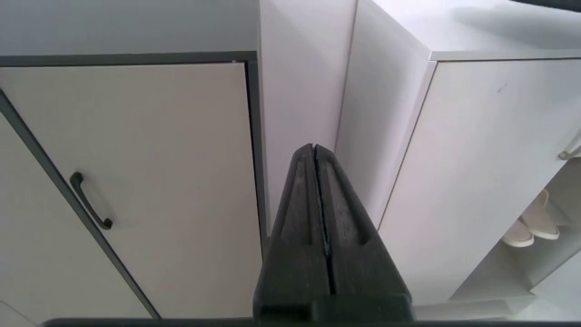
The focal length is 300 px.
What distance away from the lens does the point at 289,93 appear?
624mm

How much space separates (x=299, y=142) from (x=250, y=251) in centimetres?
29.8

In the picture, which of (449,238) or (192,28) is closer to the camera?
(192,28)

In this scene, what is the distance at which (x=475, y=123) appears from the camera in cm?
35.2

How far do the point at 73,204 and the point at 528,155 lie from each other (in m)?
0.614

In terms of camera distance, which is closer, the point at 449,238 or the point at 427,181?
the point at 427,181

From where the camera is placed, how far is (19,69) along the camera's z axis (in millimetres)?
287

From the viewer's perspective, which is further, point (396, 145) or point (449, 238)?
point (449, 238)

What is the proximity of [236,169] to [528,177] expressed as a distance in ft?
1.361

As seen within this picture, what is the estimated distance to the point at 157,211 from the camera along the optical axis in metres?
0.425

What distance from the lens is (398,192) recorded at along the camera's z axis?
42.5cm

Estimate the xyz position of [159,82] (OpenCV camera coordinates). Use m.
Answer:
(-0.125, -0.082, 0.296)

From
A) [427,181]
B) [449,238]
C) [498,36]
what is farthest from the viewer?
[449,238]

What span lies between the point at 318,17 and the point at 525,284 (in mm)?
832

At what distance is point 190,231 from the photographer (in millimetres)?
458

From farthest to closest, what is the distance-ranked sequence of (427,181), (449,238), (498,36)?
(449,238) > (427,181) > (498,36)

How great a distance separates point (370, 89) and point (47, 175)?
1.489 feet

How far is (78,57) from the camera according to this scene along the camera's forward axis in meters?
0.281

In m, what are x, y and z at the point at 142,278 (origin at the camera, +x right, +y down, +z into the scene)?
(-0.265, 0.206, 0.553)

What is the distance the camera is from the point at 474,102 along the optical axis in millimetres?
332

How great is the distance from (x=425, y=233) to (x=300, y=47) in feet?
1.311

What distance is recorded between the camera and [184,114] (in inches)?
12.62

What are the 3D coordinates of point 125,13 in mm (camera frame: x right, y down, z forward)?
(-202, -191, 379)
